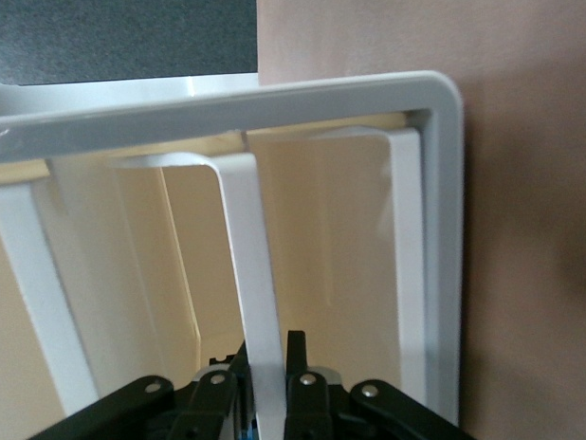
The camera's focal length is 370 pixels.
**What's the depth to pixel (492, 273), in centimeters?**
Close to 14.3 cm.

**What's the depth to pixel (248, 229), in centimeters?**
Close to 11.7 cm.

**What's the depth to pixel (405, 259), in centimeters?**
Close to 15.0 cm.

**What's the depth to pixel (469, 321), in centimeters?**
Close to 16.0 cm.

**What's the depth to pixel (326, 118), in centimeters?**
Close to 12.5 cm.

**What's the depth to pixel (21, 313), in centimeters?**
Close to 13.7 cm.

